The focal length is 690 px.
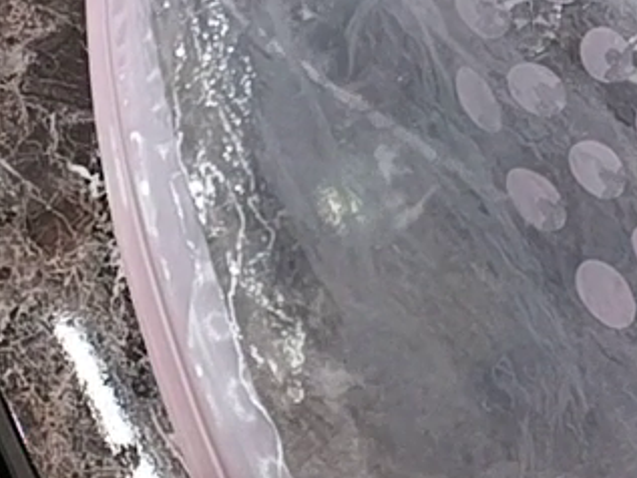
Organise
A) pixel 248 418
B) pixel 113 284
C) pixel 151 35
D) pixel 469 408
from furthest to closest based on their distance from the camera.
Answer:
pixel 113 284 > pixel 469 408 > pixel 151 35 > pixel 248 418

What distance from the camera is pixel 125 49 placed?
0.438ft

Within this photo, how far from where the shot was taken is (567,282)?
0.879ft

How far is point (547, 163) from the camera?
28.8 centimetres

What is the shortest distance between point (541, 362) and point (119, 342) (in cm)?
17.5

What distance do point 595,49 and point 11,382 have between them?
317mm

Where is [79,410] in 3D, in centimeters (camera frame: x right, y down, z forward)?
(-10.3, 7.3, 27.7)

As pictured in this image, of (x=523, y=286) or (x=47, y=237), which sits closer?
(x=523, y=286)

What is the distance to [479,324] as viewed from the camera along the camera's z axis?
0.263 m

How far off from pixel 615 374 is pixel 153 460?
0.616ft

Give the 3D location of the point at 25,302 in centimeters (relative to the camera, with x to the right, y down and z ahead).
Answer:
(-13.6, 3.0, 29.9)

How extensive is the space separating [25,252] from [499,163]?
222mm

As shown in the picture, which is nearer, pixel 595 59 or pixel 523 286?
pixel 523 286

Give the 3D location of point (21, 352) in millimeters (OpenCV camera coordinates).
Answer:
(-135, 52, 290)

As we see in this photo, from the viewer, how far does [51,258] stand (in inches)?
12.05

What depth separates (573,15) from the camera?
320 mm

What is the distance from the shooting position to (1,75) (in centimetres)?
35.5

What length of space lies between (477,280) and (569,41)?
0.137m

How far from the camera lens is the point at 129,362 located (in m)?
0.282

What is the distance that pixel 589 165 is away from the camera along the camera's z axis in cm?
28.6

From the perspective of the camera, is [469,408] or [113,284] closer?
[469,408]

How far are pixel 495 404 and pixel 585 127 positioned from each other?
0.133 meters

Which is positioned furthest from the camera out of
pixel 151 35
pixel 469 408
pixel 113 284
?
pixel 113 284
